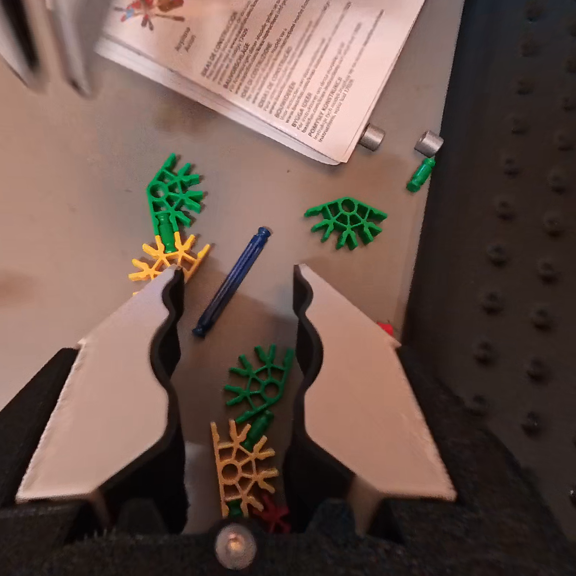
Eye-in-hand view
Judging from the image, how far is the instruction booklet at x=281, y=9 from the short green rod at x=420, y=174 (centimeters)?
9.8
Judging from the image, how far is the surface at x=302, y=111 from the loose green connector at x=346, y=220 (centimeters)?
5.2
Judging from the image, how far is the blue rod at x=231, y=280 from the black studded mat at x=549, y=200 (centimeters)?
14.7
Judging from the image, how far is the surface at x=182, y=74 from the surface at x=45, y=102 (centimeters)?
6.2
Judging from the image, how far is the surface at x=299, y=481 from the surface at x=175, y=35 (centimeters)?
18.2
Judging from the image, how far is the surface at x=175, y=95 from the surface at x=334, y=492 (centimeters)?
17.5
